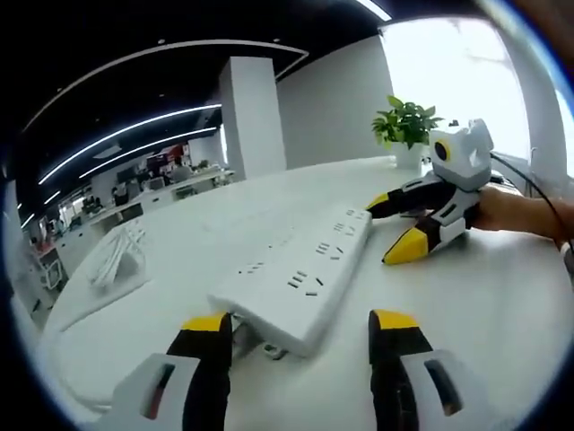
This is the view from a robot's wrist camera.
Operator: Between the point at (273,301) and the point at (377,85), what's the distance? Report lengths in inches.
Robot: about 105.2 in
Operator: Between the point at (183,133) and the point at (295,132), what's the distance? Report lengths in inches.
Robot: about 126.5 in
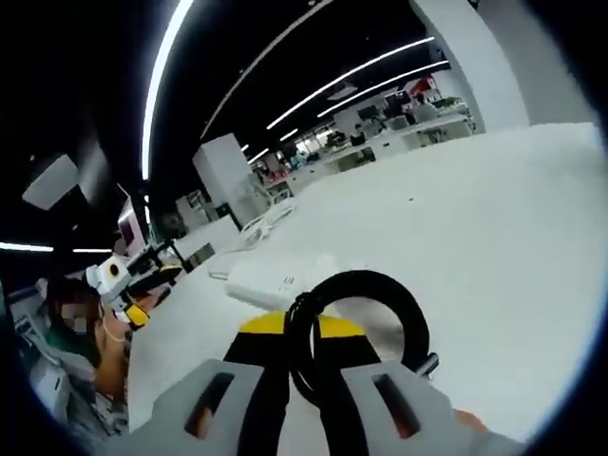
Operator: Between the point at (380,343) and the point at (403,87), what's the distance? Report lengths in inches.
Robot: about 222.2 in
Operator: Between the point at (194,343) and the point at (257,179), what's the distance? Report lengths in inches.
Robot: about 147.8 in
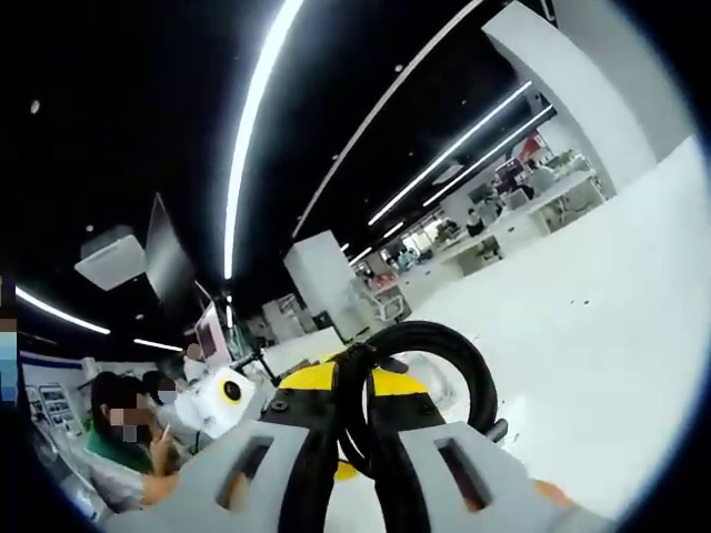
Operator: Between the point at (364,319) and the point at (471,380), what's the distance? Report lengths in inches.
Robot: about 153.3 in
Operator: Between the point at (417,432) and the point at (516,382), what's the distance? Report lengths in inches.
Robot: about 9.3 in
